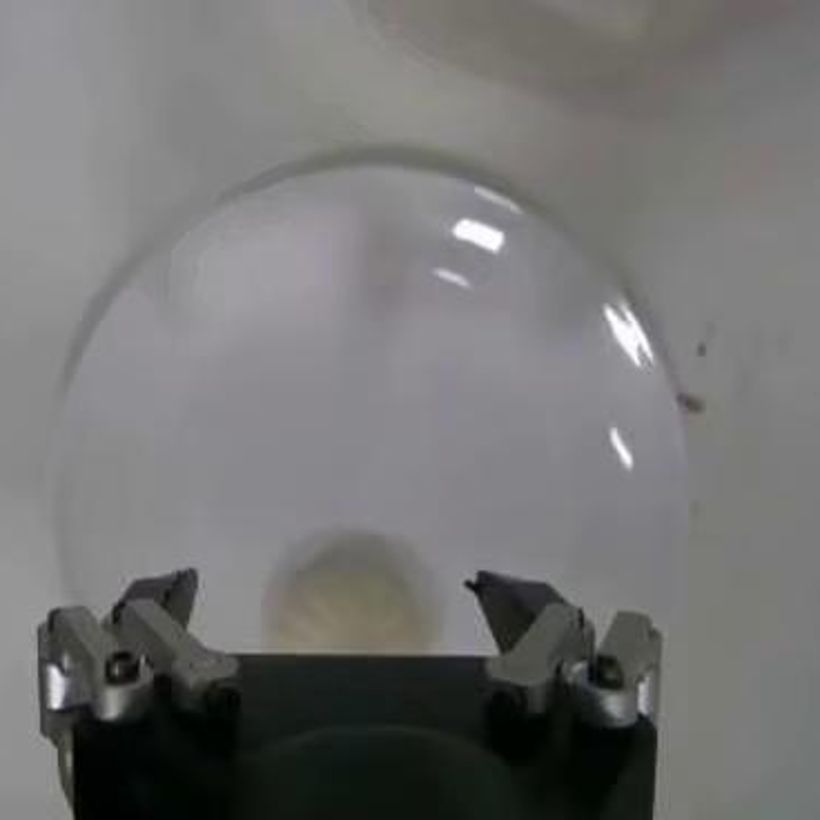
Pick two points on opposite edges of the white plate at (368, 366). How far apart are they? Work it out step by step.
Actual size ≈ 30.5 cm
Opposite edges: (66, 405), (679, 411)
Apparent size = √((679 - 66)² + (411 - 405)²) = 613 px
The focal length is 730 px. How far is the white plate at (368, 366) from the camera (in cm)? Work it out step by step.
Distance from the camera = focal length × actual size / apparent size = 730 × 30.5 / 613 = 36.3 cm
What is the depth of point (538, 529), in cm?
38.1
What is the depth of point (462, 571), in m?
0.377
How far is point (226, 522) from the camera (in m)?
0.363
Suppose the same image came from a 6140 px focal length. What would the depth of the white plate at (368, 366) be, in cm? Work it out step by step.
Distance from the camera = focal length × actual size / apparent size = 6140 × 30.5 / 613 = 305.5 cm
